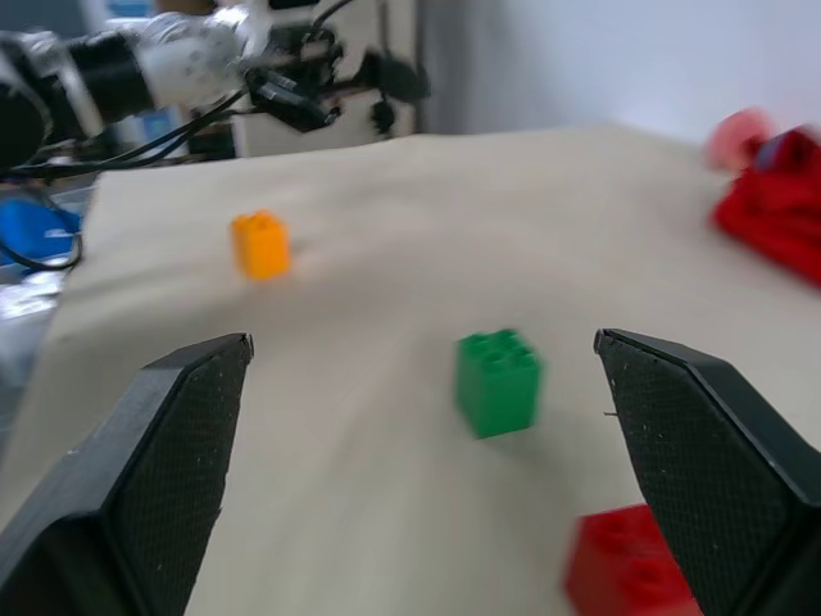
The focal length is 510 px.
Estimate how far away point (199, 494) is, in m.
0.075
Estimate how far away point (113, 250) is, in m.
0.420
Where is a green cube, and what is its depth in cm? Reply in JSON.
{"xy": [499, 381], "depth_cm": 22.4}
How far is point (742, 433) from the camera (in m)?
0.063
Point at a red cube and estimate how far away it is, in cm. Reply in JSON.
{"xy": [635, 573], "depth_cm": 14.3}
